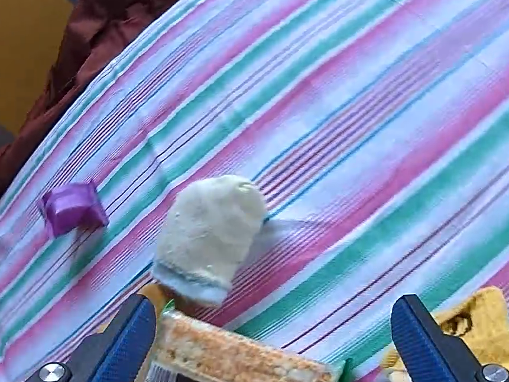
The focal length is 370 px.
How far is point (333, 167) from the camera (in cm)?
22.1
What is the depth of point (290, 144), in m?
0.240
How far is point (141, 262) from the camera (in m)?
0.261
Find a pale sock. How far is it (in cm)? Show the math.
Position in the image: (213, 223)
Opposite edges: (177, 293), (236, 176)
Size in the image = √((236 - 177)² + (293 - 176)²) = 131 px
Real size ≈ 7.4 cm
Depth = focal length · real size / size in the image = 370 · 7.4 / 131 = 20.9 cm
